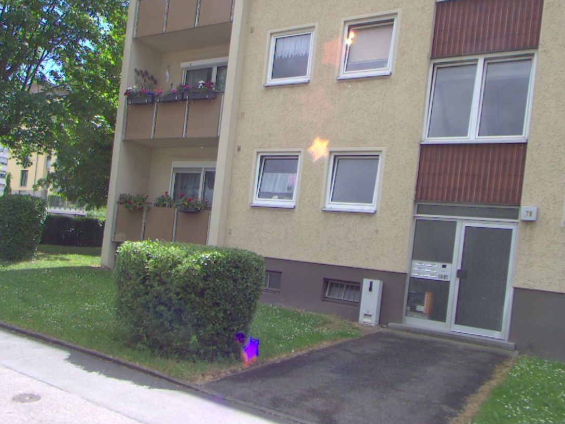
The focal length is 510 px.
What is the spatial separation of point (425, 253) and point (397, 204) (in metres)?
1.09

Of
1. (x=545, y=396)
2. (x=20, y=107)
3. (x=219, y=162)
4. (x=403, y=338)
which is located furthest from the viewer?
(x=20, y=107)

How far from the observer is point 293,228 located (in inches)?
456

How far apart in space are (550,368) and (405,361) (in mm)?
2321

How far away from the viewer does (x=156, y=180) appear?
50.1ft

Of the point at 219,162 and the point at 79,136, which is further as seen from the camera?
the point at 79,136

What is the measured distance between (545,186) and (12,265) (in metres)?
11.6

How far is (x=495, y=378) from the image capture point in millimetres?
6610

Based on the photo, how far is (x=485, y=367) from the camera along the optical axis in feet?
23.7

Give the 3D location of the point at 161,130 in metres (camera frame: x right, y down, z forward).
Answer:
(-3.20, -2.05, 13.69)

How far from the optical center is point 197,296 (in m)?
5.54

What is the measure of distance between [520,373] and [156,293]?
4.88 m

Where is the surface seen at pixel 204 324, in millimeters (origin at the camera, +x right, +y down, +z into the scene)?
(-879, 1212, 5645)

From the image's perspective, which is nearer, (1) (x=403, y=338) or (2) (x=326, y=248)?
(1) (x=403, y=338)

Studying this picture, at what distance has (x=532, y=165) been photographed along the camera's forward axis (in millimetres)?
9355

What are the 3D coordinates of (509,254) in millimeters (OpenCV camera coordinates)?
(4147, 752, 9504)

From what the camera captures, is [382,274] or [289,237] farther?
[289,237]

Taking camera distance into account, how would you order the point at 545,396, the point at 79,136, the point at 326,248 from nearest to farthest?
1. the point at 545,396
2. the point at 326,248
3. the point at 79,136

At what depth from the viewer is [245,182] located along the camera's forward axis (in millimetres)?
12393

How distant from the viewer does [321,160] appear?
11.4 metres

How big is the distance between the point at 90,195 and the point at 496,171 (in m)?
19.1

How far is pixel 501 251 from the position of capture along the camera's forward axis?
9529mm

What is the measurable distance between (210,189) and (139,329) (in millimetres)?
9027
